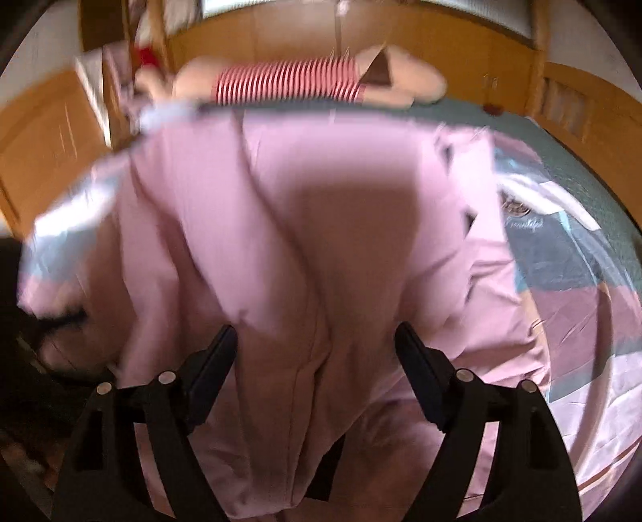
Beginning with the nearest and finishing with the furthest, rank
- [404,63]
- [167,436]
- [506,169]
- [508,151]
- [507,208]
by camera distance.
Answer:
[167,436], [507,208], [506,169], [508,151], [404,63]

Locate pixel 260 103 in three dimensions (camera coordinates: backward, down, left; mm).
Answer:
(-760, -590, 214)

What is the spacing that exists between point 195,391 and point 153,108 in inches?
41.55

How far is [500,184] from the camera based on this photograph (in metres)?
0.32

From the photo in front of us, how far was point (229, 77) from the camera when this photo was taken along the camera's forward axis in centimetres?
67.7

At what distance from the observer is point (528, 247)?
236 millimetres

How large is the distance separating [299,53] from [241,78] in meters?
0.36

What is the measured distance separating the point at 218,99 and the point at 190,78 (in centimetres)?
16.0

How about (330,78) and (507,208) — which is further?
(330,78)

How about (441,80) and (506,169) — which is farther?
(441,80)

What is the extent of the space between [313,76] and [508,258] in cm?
83.8

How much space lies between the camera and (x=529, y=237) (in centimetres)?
24.6

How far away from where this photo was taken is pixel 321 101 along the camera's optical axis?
71.0cm

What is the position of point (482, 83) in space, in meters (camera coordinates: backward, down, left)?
(-0.775, -0.894, -0.817)

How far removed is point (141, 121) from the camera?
2.196ft

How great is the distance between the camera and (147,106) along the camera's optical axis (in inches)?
27.04

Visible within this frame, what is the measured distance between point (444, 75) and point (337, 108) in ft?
2.33

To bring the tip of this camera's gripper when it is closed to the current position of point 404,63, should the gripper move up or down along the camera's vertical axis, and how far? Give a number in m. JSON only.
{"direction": "up", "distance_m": 0.704}

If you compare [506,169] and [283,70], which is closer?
[506,169]

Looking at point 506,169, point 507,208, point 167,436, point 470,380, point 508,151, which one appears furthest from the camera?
point 508,151

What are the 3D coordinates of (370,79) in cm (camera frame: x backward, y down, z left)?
(-63.0, -59.7, -17.1)

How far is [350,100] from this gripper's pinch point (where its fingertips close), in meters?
0.79

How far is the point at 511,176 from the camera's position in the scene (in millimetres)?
342

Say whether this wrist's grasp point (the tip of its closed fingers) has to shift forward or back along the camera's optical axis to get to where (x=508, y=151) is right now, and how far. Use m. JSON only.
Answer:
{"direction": "forward", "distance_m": 0.306}

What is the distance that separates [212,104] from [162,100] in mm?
218

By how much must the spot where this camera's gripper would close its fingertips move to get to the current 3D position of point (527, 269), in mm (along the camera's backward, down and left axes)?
(-83, -29, -244)

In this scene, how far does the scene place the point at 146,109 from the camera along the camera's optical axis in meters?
0.67
